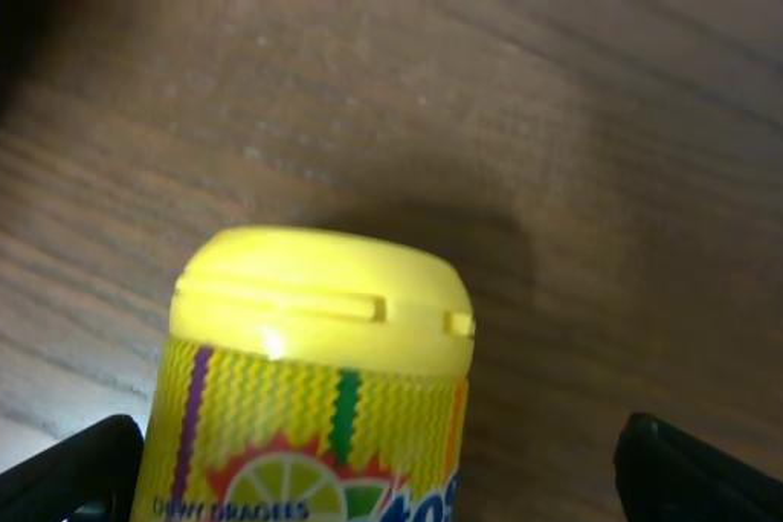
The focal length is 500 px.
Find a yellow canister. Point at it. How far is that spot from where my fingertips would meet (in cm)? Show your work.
Where the fingertips would meet: pixel (371, 454), depth ≈ 9.5 cm
Yellow canister: pixel (301, 455), depth ≈ 6.8 cm
Forward = object depth − fingertip depth = 6.8 − 9.5 = -2.7 cm
Right of the fingertips ≈ -1.0 cm
Down from the fingertips ≈ -1.0 cm
Distance = √(forward² + right² + down²) = √((-2.7)² + (-1.0)² + (-1.0)²) = 3.0 cm
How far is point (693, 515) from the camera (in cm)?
7.1
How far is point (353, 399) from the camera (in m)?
0.070
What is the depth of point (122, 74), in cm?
13.5
